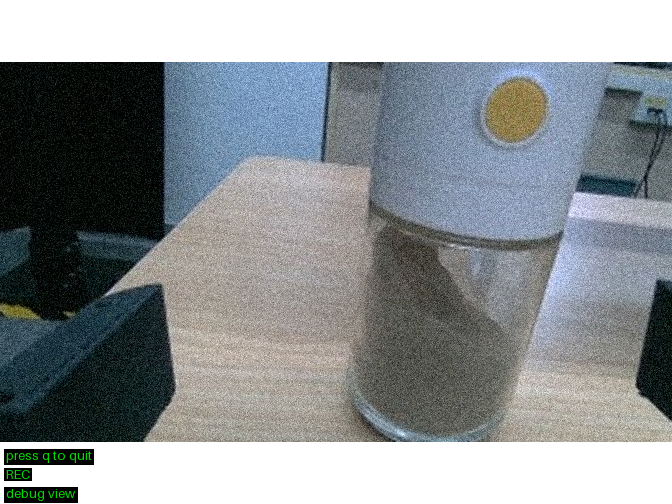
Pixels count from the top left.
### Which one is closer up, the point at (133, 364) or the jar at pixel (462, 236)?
the point at (133, 364)

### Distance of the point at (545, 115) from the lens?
12.0cm

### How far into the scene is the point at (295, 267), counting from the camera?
30.2cm

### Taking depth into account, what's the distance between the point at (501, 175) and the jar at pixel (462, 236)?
1.9cm

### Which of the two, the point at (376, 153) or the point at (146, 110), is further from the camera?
the point at (146, 110)

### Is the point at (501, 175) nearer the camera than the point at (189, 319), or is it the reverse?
the point at (501, 175)

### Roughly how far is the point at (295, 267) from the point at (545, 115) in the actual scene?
20.2cm

